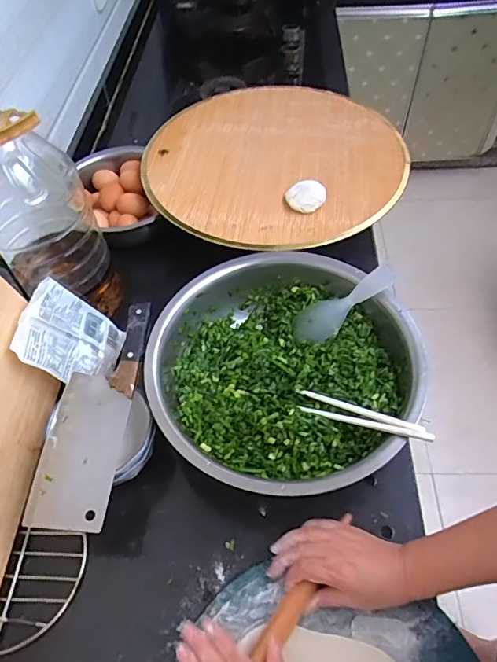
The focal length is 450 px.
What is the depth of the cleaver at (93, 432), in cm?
54.9
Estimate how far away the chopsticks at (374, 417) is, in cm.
52.9
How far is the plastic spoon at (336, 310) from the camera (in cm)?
64.2
